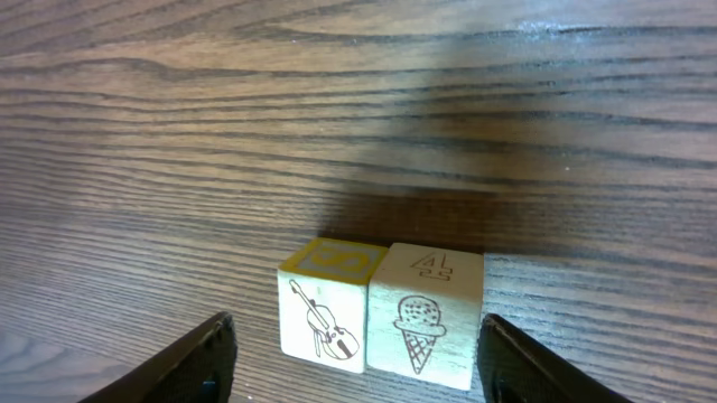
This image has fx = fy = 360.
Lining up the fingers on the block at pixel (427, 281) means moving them 0.8 in right and 0.3 in up.
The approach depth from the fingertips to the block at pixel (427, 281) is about 0.4 in.
